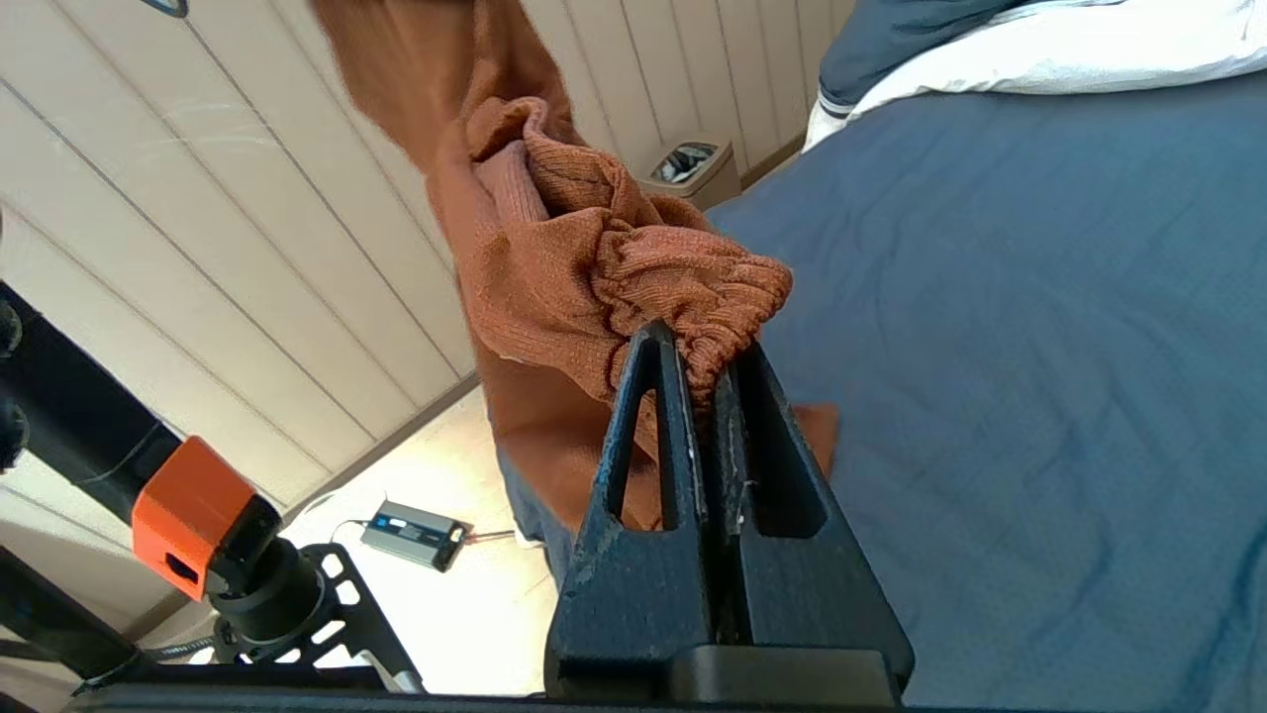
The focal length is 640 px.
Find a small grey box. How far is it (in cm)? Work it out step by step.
Pixel: (413, 534)
Endpoints: (403, 558), (420, 510)
Size in pixels = √((420 - 403)² + (558 - 510)²) = 51 px
Physical size ≈ 10.9 cm
Distance = focal length · physical size / size in pixels = 640 · 10.9 / 51 = 136.8 cm
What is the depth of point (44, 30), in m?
0.873
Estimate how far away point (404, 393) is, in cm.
152.8
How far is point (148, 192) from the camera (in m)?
1.031
